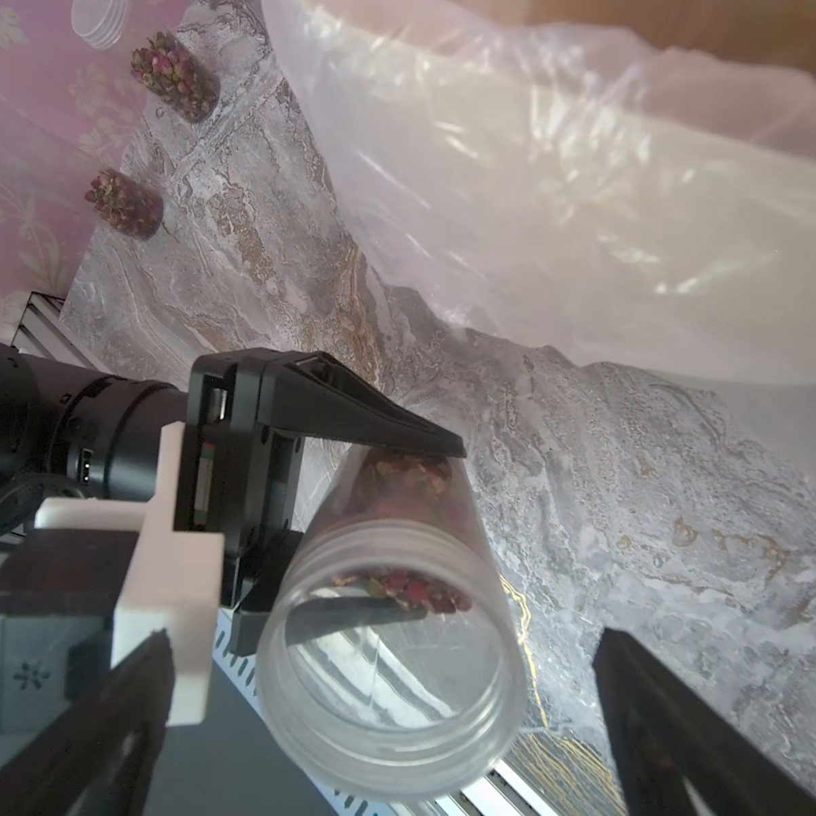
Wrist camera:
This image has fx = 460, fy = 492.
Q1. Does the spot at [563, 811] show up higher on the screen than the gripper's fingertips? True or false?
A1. false

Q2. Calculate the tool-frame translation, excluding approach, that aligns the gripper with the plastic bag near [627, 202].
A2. right: 3.9 cm, up: 8.2 cm

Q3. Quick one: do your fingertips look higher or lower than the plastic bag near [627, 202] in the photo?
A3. lower

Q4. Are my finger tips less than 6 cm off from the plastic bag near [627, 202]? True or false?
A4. false

